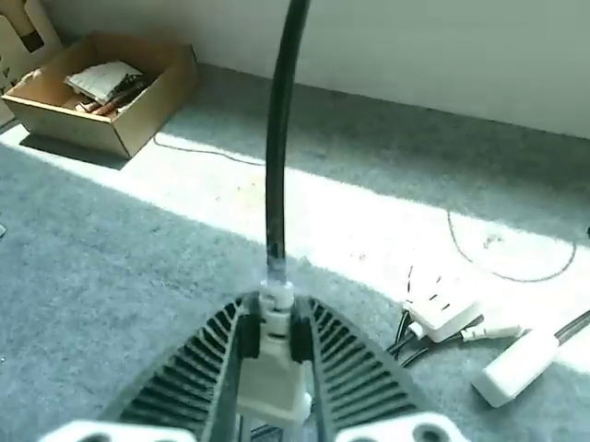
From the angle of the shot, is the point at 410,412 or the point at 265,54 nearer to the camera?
the point at 410,412

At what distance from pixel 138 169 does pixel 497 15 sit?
364 mm

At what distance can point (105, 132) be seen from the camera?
16.36 inches

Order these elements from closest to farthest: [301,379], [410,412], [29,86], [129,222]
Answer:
[410,412]
[301,379]
[129,222]
[29,86]

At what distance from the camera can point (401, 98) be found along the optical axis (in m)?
0.459

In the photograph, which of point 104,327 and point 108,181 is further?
point 108,181

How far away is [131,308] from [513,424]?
0.894 feet

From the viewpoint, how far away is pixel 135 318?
1.034 ft

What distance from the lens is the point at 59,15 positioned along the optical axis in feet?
1.942

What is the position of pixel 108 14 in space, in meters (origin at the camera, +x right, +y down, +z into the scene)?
(-0.262, -0.275, 0.552)

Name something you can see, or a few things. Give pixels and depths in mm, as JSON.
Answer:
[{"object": "carpet", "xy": [112, 238], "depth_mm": 367}, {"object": "white plug", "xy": [274, 368], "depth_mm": 117}, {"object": "wall", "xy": [415, 46], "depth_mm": 410}, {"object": "white socket block", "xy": [442, 311], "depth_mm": 275}, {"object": "box", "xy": [101, 88], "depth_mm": 479}]

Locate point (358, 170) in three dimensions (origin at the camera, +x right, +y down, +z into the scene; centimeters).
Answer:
(5.0, -4.8, 39.7)

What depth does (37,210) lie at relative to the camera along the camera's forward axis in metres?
0.399

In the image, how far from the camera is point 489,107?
0.424m

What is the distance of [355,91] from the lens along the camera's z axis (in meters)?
0.477

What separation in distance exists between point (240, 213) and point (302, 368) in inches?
10.54

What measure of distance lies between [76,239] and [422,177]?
12.51 inches

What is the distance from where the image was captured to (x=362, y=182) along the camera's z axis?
386mm
